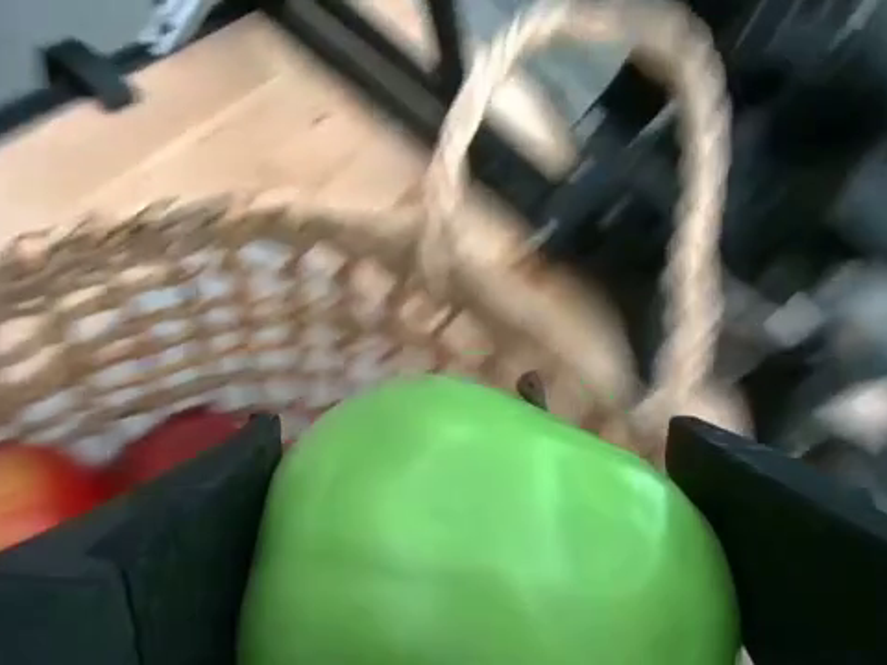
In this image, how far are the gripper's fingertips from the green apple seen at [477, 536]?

Around 1.4 inches to the green apple seen at [477, 536].

